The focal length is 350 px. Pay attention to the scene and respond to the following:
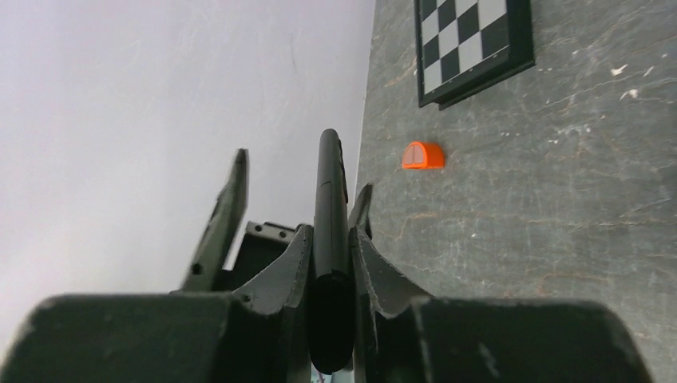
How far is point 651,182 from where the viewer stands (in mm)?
266

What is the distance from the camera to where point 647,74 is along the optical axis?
10.66 inches

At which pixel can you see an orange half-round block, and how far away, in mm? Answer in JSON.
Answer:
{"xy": [422, 155], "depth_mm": 492}

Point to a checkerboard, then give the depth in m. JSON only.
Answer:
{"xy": [472, 48], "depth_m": 0.397}

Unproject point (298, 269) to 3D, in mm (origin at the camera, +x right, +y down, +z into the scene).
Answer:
(-10, 21, 96)

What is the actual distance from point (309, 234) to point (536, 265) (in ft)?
1.045

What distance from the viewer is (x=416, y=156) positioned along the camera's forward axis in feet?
1.659

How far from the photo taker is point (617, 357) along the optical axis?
0.031 metres

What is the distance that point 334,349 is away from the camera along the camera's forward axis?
100mm

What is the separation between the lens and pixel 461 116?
1.532ft

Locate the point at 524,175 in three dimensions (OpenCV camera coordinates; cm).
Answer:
(20.3, -1.9, 37.2)

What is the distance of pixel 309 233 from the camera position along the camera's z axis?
13.1 cm

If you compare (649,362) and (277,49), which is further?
(277,49)

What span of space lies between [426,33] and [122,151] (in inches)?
23.40

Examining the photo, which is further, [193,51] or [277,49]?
[277,49]

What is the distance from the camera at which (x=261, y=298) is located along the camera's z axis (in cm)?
7.5

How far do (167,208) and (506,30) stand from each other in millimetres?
677

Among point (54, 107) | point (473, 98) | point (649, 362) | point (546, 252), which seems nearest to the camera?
point (649, 362)

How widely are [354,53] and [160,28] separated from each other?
1.320ft
